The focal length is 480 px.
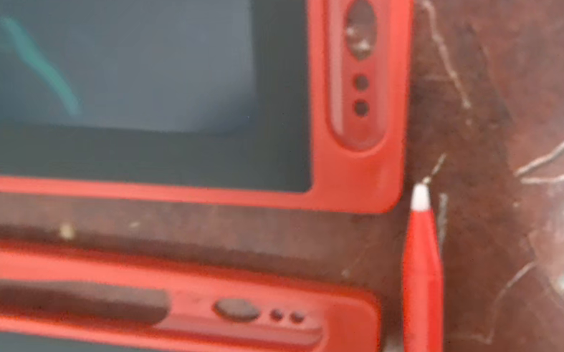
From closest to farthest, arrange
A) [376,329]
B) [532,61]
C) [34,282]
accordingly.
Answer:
[532,61] → [376,329] → [34,282]

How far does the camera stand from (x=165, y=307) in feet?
0.349

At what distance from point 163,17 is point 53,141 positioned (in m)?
0.030

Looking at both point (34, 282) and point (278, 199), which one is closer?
point (278, 199)

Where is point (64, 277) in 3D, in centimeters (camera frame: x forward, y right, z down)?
(10.8, -3.8, 1.8)

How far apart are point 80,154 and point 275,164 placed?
34mm

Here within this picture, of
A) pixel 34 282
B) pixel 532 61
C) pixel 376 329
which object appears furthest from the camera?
pixel 34 282

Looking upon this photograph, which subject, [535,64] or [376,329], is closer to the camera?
[535,64]

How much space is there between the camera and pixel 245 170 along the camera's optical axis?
89 millimetres

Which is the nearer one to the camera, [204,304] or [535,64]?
[535,64]

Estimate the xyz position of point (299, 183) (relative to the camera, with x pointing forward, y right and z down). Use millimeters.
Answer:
(86, 4, 1)

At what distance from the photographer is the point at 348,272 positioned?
92 millimetres

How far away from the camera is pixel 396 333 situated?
0.093m

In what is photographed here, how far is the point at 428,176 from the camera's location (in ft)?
0.269

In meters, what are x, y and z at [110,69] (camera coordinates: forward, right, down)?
(0.091, -0.026, -0.017)

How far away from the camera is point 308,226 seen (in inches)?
3.63

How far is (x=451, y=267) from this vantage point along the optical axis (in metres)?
0.085

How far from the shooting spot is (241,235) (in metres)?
0.097

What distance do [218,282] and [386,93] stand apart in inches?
1.83

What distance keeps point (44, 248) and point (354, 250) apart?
6.0 centimetres

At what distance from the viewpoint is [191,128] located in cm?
9.0

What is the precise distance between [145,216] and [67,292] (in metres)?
0.024

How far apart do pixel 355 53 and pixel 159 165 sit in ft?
0.129
